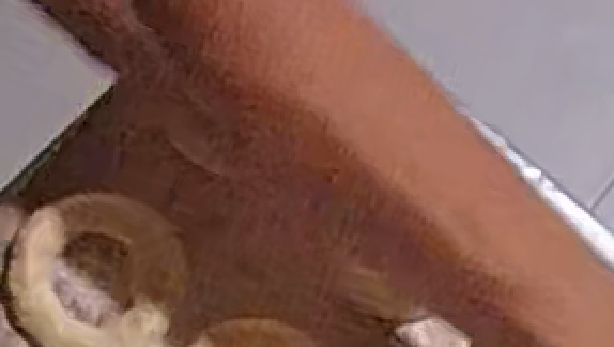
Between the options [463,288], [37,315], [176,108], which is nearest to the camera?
[463,288]

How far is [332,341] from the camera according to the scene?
433 millimetres

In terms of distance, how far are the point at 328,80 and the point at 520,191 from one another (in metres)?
0.065

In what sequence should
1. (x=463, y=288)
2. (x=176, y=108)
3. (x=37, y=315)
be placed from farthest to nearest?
(x=37, y=315)
(x=176, y=108)
(x=463, y=288)

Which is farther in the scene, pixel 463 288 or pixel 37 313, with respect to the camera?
pixel 37 313

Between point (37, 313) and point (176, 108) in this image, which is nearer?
point (176, 108)

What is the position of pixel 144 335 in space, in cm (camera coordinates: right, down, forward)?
(-5.7, 5.6, 42.4)

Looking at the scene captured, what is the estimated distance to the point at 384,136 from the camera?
1.149 feet

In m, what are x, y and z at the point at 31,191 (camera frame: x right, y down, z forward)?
(-0.102, 0.007, 0.454)

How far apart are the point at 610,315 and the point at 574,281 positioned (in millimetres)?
14

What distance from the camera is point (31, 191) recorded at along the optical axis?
45.4 cm

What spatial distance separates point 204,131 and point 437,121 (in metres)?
0.074

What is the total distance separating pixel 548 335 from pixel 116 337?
0.548 ft

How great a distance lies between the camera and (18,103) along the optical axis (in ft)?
4.911

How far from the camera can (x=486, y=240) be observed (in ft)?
1.099

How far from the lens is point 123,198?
0.441 metres

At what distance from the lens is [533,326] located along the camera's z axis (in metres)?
0.326

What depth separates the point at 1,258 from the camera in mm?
449

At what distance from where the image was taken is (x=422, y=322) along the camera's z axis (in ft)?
1.413

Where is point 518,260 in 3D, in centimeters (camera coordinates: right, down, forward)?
(5.9, 2.4, 33.4)

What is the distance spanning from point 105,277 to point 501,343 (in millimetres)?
166
